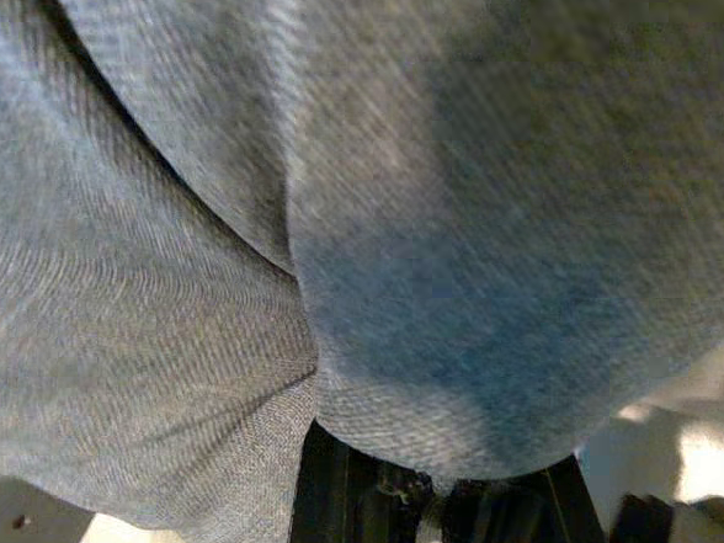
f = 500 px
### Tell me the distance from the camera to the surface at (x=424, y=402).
About 59 millimetres from the camera.

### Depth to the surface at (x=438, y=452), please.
Roughly 60 millimetres.

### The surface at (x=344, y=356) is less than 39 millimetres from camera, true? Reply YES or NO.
NO

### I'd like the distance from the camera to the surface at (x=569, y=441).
Somewhere near 61 millimetres.

